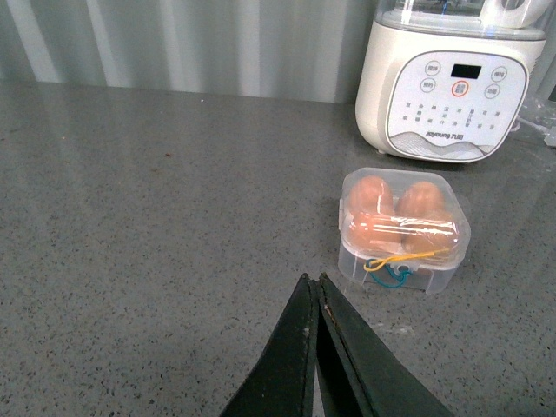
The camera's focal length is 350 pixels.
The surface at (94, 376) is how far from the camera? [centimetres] 22.4 centimetres.
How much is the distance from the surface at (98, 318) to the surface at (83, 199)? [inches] It comes to 7.2 inches.
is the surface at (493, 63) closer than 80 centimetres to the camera Yes.
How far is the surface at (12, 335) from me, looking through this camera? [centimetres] Maybe 24.6 centimetres.
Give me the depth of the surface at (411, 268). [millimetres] Maybe 279 millimetres.
